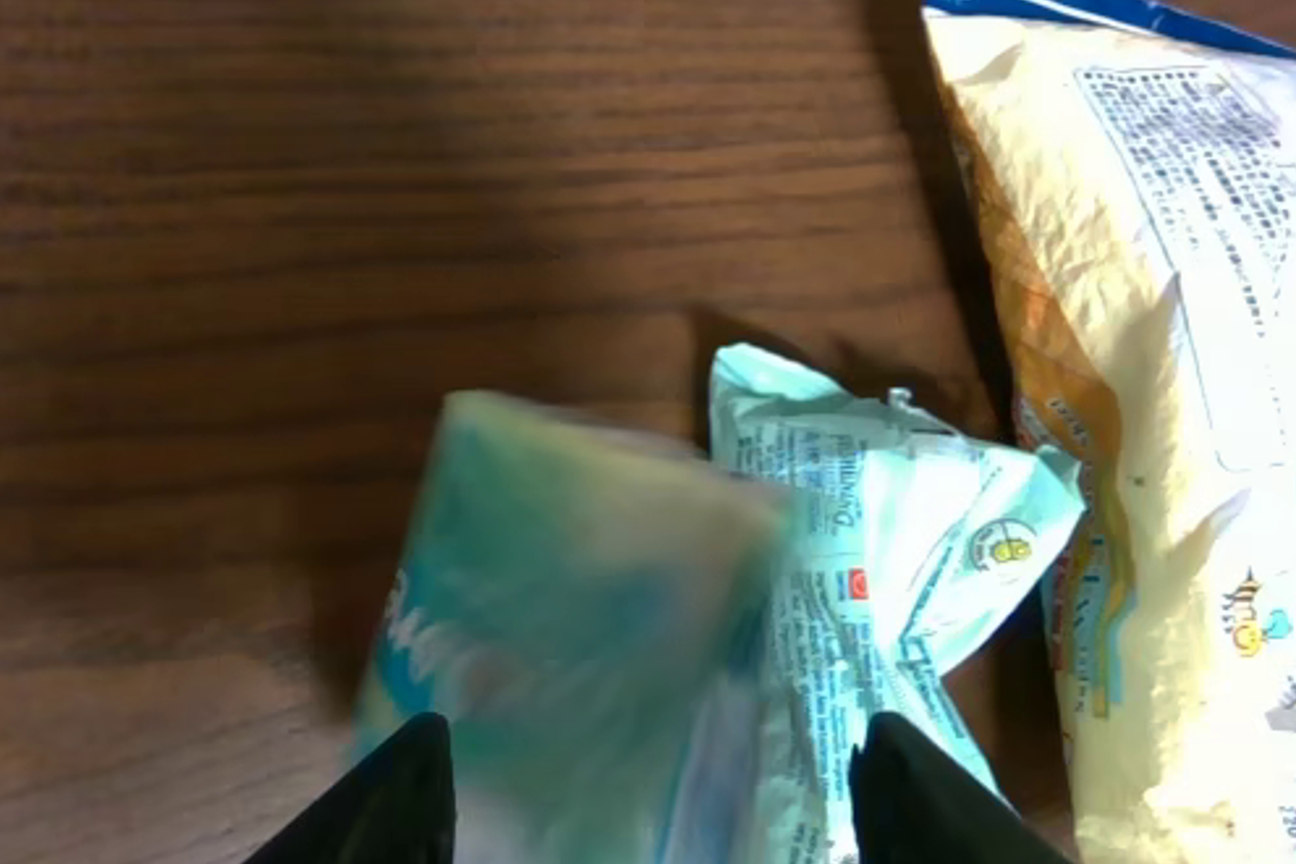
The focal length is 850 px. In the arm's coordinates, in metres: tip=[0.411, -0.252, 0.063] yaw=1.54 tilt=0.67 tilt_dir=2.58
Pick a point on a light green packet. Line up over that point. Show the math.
Light green packet: at (938, 514)
Where the gripper would land: (588, 729)
Error right in the image ≈ 0.068 m
Error up in the image ≈ 0.030 m
Image right, in the arm's axes = (cos(yaw), sin(yaw)) = (cos(1.54), sin(1.54)) = (0.031, 1.000)
Image up, in the arm's axes = (-sin(yaw), cos(yaw)) = (-1.000, 0.031)
Move = error right × image right + error up × image up = 0.068 × (0.031, 1.000) + 0.030 × (-1.000, 0.031) = (-0.028, 0.069) m
Goal = tip + move = (0.411, -0.252) + (-0.028, 0.069) = (0.383, -0.183) m
Distance to move = √((-0.028)² + 0.069²) = 0.074 m
Lined up already (within 0.02 m)? 0.074 ≥ 0.02, so no
